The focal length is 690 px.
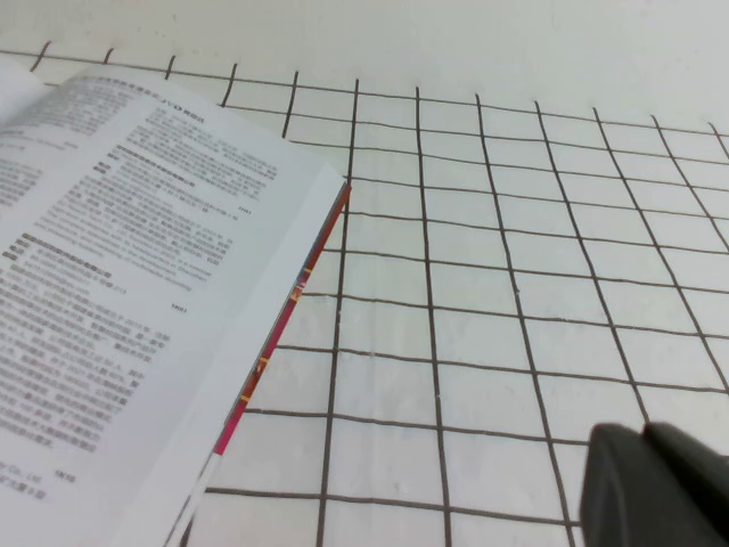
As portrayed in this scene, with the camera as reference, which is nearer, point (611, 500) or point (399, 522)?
point (611, 500)

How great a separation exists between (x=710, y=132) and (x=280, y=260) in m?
0.390

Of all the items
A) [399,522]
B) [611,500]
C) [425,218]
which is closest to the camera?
[611,500]

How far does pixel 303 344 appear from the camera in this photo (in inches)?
12.92

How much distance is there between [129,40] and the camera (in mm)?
534

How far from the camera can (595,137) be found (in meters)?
0.527

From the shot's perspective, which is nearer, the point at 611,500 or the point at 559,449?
the point at 611,500

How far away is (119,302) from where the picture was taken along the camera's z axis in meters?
0.321

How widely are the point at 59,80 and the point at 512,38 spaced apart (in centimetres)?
32.9

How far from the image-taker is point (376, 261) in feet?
1.255

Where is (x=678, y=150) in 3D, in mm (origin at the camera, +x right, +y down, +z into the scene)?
(239, -104, 527)

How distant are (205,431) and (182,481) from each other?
22 mm

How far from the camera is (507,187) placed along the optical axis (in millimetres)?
458

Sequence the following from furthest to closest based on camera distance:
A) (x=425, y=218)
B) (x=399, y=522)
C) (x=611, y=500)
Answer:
(x=425, y=218) > (x=399, y=522) > (x=611, y=500)

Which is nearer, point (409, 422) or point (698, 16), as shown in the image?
point (409, 422)

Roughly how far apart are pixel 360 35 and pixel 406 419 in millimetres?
332

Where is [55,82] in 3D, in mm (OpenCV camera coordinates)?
(-215, -144, 489)

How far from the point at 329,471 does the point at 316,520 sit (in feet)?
0.073

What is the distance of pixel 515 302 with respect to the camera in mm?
371

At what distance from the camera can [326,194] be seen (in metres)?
0.415

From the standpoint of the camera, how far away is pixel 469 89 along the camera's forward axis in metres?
0.549

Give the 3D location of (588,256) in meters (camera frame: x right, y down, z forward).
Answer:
(0.134, -0.019, 0.411)

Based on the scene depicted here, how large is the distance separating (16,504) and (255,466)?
0.085 m
